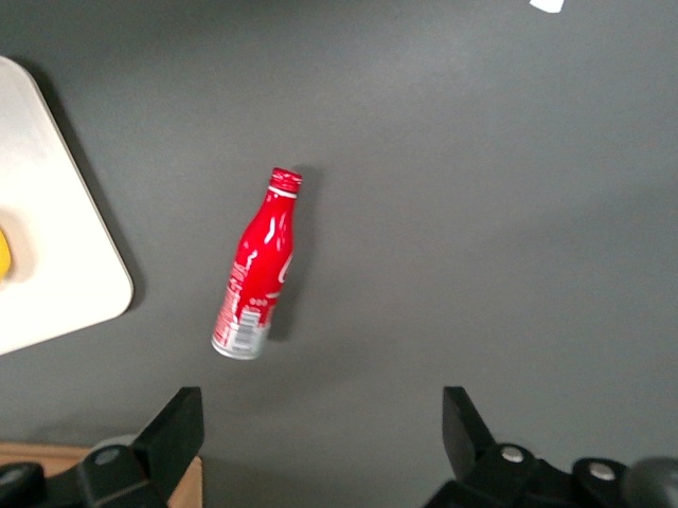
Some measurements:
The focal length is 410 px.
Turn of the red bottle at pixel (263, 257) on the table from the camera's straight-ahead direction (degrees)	15°
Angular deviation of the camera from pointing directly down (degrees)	13°
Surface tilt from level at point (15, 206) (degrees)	0°
